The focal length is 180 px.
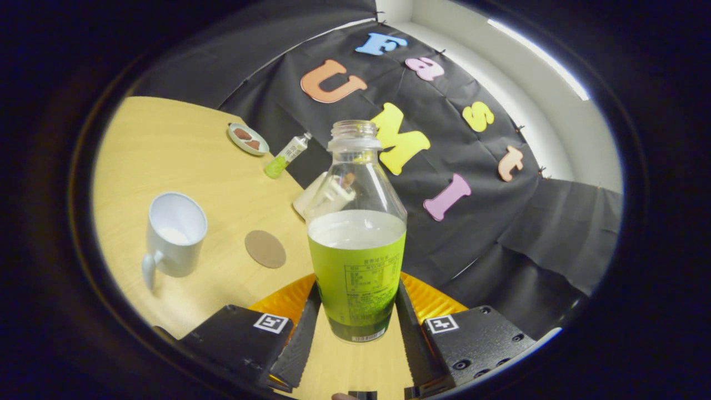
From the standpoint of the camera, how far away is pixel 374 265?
0.094m

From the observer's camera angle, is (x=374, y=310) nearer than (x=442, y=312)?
No

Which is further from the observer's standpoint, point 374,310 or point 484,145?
point 484,145

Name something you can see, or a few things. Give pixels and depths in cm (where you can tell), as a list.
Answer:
- white cup (173, 233)
- small plate (248, 139): 59.5 cm
- uncapped bottle (356, 233): 9.3 cm

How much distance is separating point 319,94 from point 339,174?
0.887 metres

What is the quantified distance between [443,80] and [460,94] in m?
0.136

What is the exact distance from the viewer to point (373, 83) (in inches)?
28.56

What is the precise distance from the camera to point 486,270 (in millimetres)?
669

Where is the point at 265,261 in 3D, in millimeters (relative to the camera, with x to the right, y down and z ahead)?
(-193, 134, 307)

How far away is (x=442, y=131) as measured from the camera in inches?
30.69

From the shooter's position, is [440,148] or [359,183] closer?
[359,183]

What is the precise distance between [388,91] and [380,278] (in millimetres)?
961

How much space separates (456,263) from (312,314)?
0.990 m

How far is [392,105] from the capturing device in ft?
2.487

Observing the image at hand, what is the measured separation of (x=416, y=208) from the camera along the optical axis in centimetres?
85.6

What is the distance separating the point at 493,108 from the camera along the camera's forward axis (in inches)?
28.08

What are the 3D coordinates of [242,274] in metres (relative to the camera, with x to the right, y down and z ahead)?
(-0.205, 0.140, 0.235)

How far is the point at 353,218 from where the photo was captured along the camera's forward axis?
9.5 cm
